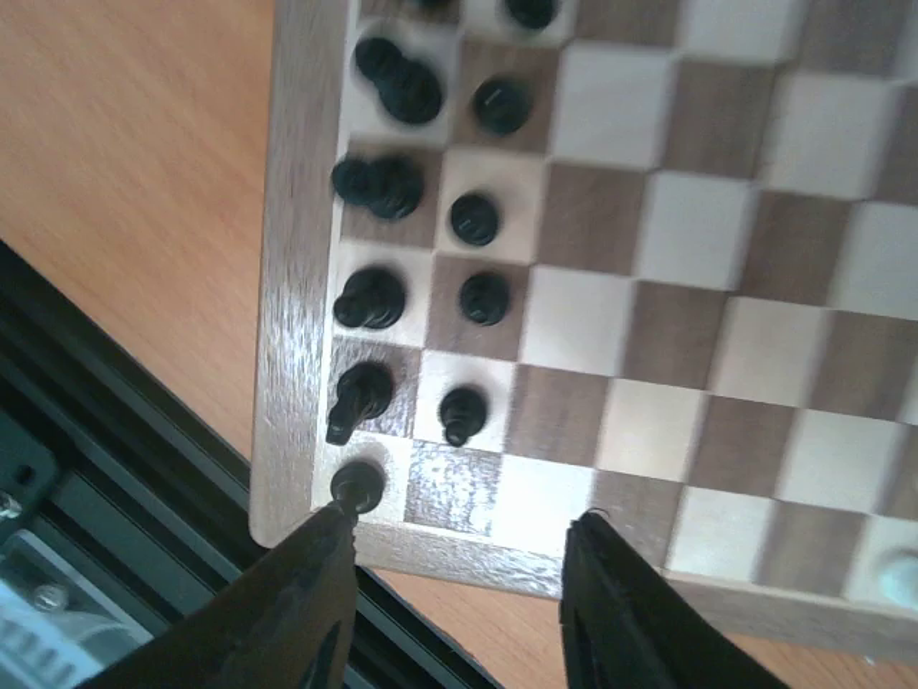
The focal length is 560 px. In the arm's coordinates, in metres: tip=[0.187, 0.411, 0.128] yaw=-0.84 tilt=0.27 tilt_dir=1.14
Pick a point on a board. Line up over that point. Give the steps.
Board: at (696, 372)
Going straight down, the gripper lands at: (498, 397)
Error right in the image ≈ 0.060 m
Error up in the image ≈ 0.010 m
Image right, in the arm's axes = (cos(yaw), sin(yaw)) = (cos(-0.84), sin(-0.84)) = (0.667, -0.745)
Image up, in the arm's axes = (-sin(yaw), cos(yaw)) = (0.745, 0.667)
Move = error right × image right + error up × image up = 0.060 × (0.667, -0.745) + 0.010 × (0.745, 0.667) = (0.047, -0.038) m
New position = tip + move = (0.187, 0.411) + (0.047, -0.038) = (0.234, 0.373) m
Distance to move = √(0.047² + (-0.038)²) = 0.060 m
Lined up before moving (within 0.02 m)? 0.060 ≥ 0.02, so no
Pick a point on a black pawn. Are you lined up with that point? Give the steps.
Black pawn: at (464, 408)
Going straight down, the gripper lands at: (498, 397)
Error right in the image ≈ -0.010 m
Error up in the image ≈ -0.002 m
Image right, in the arm's axes = (cos(yaw), sin(yaw)) = (cos(-0.84), sin(-0.84)) = (0.667, -0.745)
Image up, in the arm's axes = (-sin(yaw), cos(yaw)) = (0.745, 0.667)
Move = error right × image right + error up × image up = -0.010 × (0.667, -0.745) + (-0.002) × (0.745, 0.667) = (-0.008, 0.006) m
New position = tip + move = (0.187, 0.411) + (-0.008, 0.006) = (0.179, 0.417) m
Distance to move = √((-0.008)² + 0.006²) = 0.010 m
Lined up (within 0.02 m)? 0.010 < 0.02, so yes
